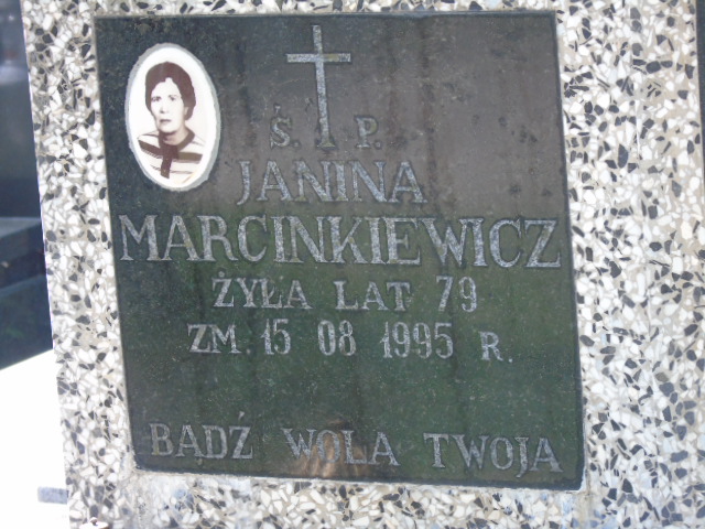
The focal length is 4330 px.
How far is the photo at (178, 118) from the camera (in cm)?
348.9
